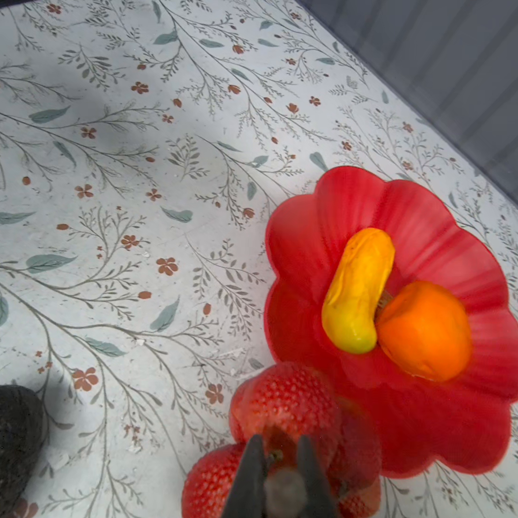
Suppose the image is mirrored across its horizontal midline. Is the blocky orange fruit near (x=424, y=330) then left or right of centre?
right
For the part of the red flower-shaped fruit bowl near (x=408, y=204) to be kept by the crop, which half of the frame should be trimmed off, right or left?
left
